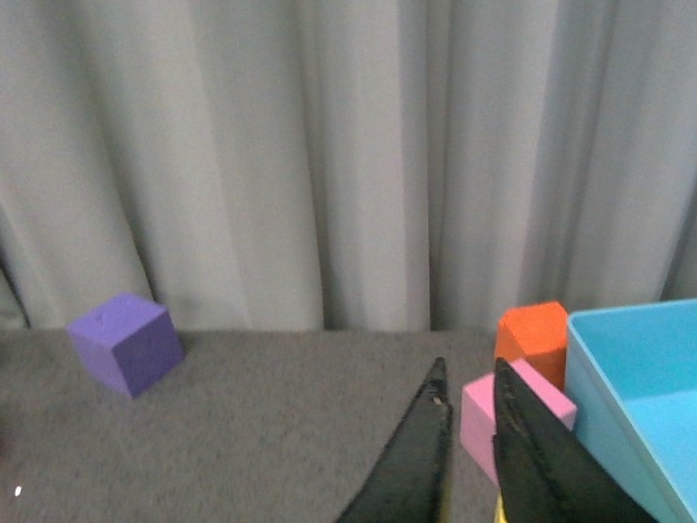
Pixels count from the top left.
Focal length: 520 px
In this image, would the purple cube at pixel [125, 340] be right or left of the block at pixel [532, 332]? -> left
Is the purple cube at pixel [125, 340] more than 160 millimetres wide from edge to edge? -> no
